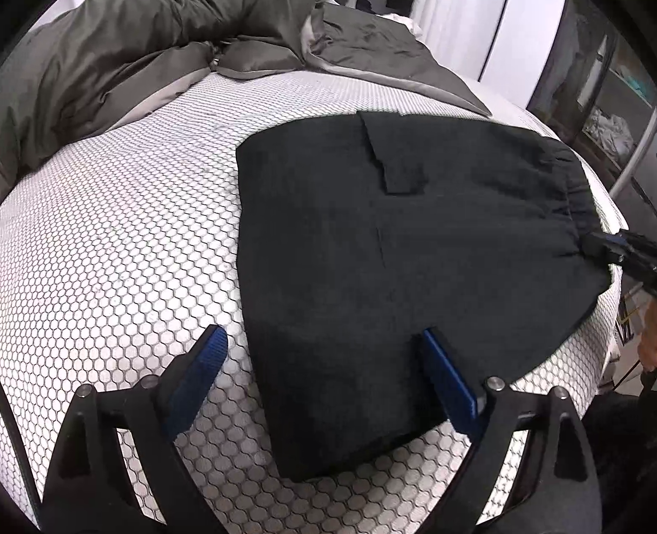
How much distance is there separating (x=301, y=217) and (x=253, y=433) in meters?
0.112

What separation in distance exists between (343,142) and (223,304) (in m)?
0.134

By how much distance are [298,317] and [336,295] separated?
0.066ft

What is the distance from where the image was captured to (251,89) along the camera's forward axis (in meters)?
0.338

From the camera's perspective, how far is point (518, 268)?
0.143m

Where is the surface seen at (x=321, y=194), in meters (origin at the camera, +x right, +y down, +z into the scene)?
(-0.004, -0.042, 0.147)

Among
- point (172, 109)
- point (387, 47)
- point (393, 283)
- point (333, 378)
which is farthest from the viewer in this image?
point (387, 47)

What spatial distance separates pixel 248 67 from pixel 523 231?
1.606 feet

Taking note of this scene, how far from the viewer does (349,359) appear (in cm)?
10.1

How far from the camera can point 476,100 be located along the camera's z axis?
422 mm

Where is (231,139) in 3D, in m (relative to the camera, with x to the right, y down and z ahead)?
(-0.103, -0.135, 0.240)

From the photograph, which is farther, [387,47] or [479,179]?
[387,47]

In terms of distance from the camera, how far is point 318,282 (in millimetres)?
122

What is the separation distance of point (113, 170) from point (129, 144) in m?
0.065

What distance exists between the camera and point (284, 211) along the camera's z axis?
144 millimetres

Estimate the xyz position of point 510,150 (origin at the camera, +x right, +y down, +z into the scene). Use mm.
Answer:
(176, -109, 187)

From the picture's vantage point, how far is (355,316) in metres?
0.114

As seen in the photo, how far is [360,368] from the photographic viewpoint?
0.099 meters

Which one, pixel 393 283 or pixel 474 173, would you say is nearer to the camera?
pixel 393 283

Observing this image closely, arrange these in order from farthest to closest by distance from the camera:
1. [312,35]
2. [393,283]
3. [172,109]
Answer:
[312,35]
[172,109]
[393,283]

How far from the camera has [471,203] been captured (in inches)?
6.62

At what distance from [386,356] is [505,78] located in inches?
82.24

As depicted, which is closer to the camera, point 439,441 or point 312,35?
point 439,441
